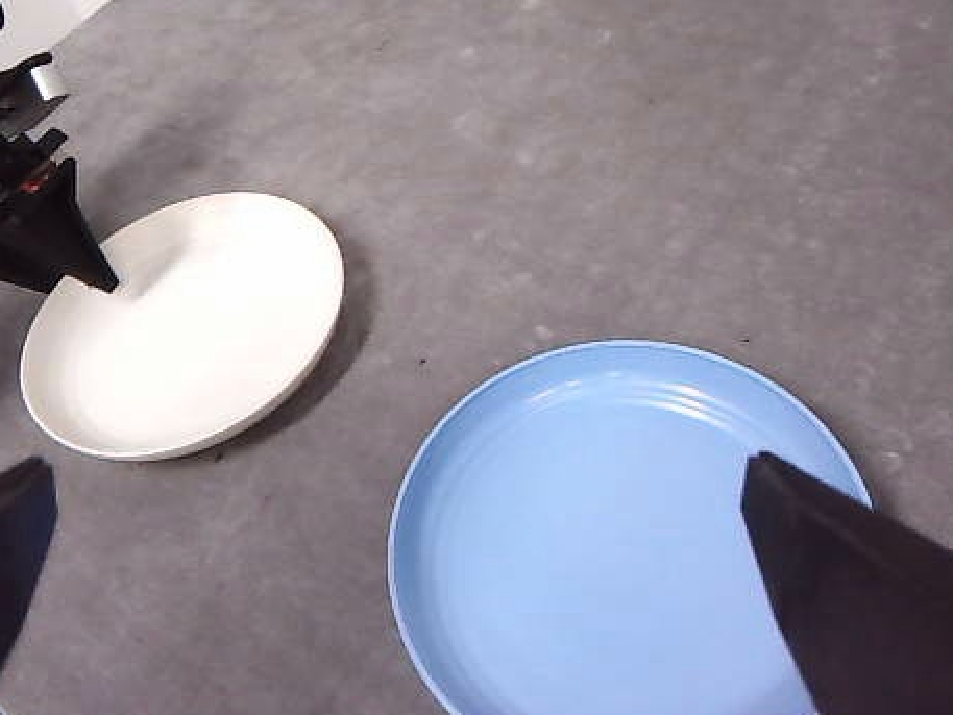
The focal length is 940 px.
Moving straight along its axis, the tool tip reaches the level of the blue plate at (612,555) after 22.9 centimetres.
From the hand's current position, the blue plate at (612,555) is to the right.
